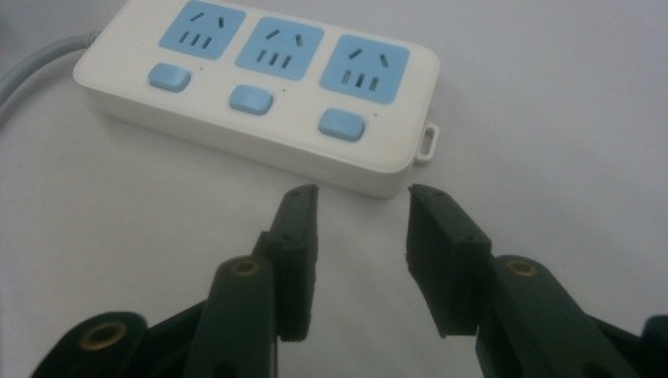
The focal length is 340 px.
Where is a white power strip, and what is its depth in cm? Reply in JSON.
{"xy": [300, 93], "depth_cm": 15.1}
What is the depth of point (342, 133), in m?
0.14
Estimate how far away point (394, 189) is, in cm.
15.3
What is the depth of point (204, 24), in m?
0.17
